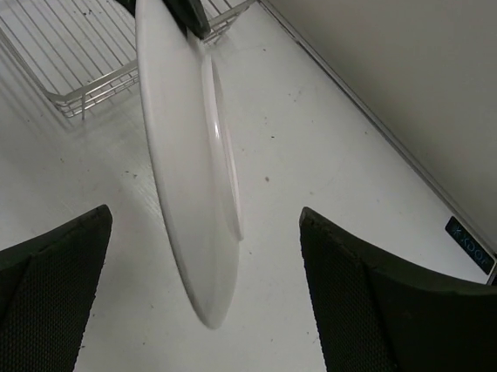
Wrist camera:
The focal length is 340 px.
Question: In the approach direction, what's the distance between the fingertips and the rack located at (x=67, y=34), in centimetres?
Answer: 36.8cm.

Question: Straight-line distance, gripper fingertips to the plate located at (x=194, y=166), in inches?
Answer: 1.4in.

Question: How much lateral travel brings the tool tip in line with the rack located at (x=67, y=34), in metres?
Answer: Left: 0.205m.

